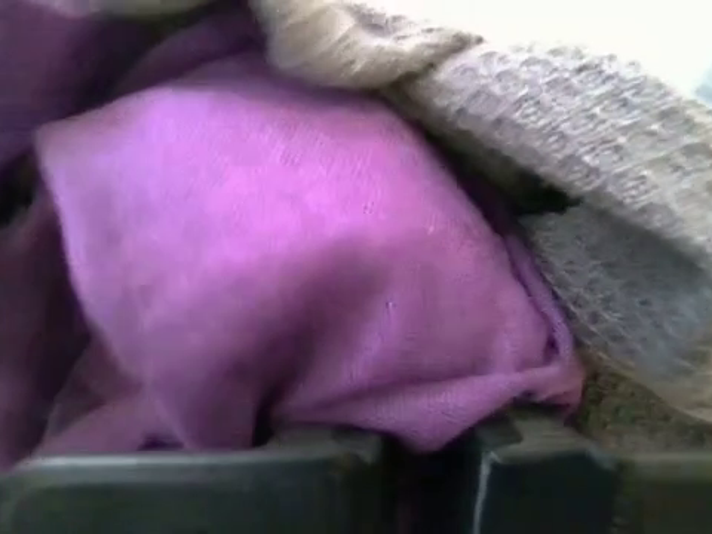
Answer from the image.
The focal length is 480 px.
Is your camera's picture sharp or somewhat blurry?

The picture is somewhat blurry, with fine detail softened.

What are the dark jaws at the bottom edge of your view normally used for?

Gripping and holding objects

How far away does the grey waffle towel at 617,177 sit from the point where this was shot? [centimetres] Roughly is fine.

around 7 cm

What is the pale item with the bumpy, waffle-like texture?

A textured cloth or towel

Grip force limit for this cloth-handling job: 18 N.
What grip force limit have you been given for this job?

The grip force limit is 18 N.

